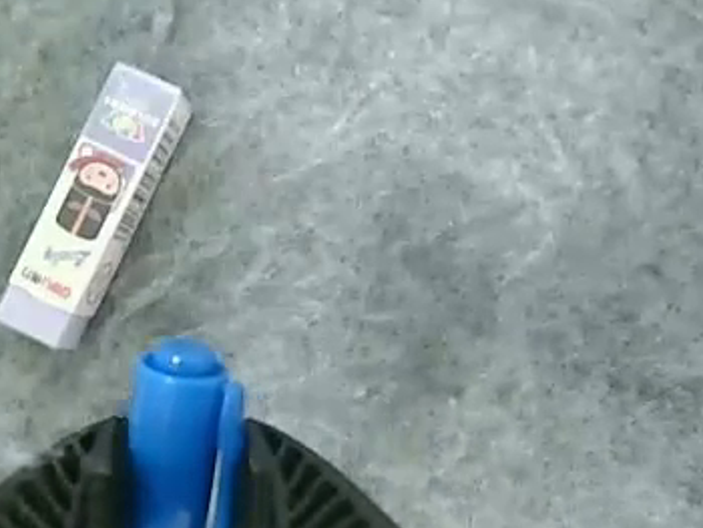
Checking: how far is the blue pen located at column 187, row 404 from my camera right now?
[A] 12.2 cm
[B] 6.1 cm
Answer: A
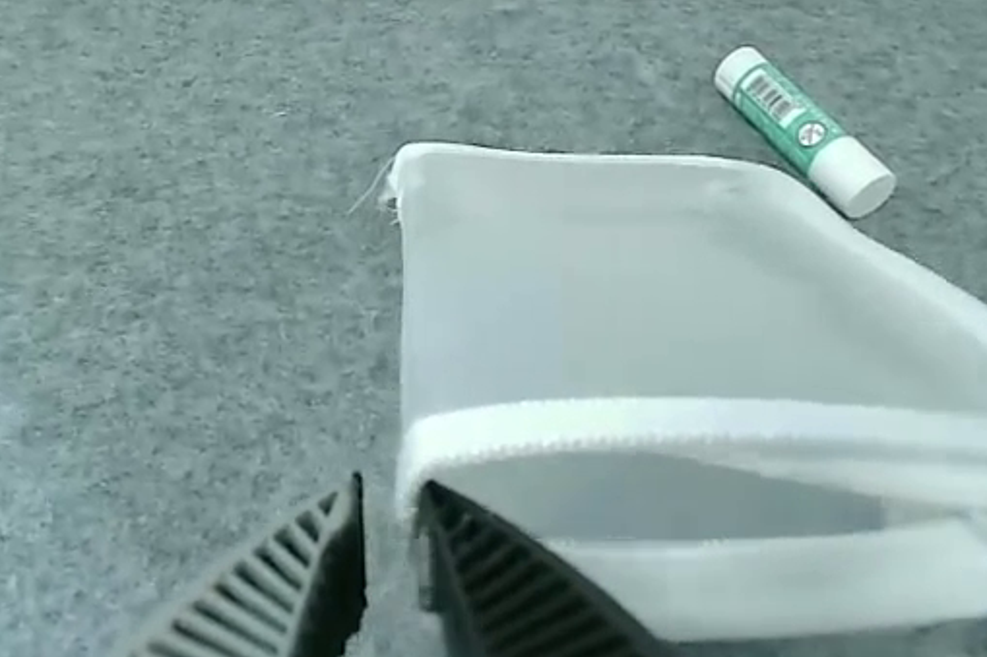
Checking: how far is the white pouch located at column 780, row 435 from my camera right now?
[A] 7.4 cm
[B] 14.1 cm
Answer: B
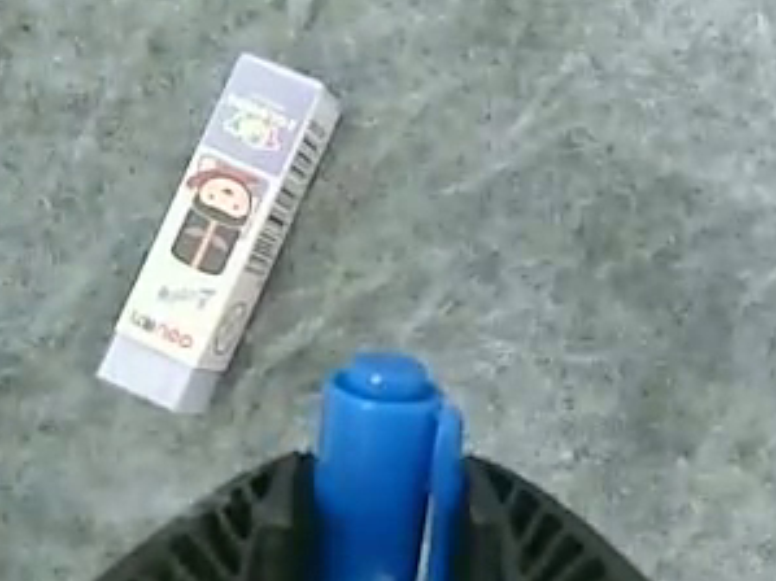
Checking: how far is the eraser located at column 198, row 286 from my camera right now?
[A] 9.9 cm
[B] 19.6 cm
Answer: B
